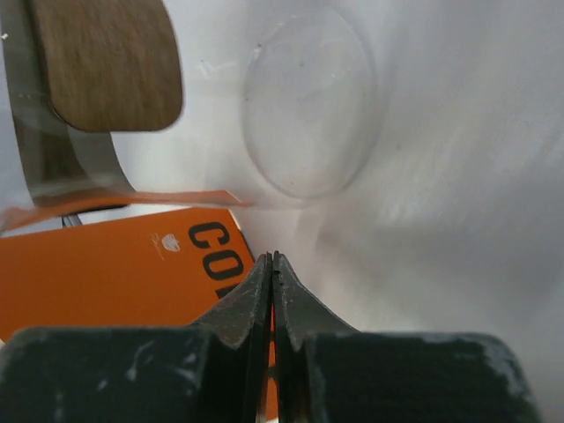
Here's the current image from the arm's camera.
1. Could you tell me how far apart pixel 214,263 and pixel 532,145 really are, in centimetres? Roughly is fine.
15
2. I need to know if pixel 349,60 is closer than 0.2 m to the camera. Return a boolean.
True
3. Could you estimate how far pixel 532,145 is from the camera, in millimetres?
96
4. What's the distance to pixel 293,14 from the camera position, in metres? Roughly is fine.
0.15
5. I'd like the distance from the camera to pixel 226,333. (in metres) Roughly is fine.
0.07
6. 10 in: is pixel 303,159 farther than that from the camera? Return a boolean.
False
